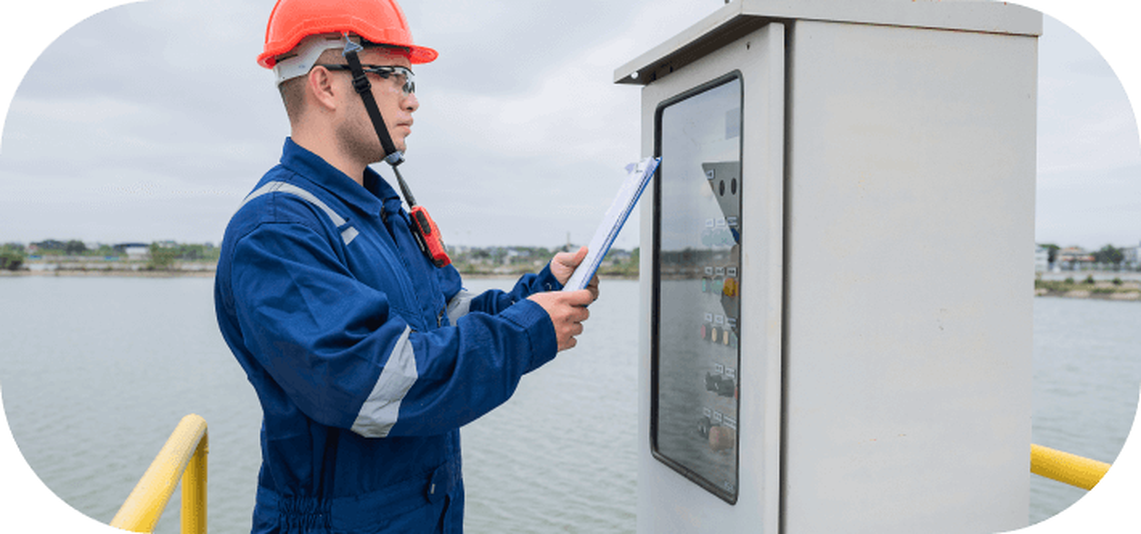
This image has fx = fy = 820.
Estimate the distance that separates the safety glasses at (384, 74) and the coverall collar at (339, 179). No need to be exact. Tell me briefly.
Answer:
About 0.2 metres.
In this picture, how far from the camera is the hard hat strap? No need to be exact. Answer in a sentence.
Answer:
It's about 1.4 metres away.
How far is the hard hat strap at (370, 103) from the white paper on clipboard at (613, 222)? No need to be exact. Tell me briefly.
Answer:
Best guess: 0.5 metres.
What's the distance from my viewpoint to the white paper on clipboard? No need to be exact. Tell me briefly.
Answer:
Looks like 1.4 metres.
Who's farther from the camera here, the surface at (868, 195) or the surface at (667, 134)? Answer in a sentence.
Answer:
The surface at (667, 134) is further away.
